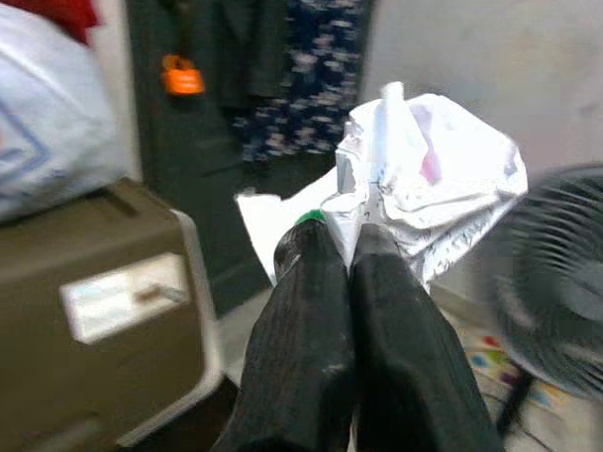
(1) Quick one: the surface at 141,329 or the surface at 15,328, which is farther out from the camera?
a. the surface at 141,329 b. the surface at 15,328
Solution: a
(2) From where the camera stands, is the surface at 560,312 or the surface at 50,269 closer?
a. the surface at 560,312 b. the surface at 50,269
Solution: b
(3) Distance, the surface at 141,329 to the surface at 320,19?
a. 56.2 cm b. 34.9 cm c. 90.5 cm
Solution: c
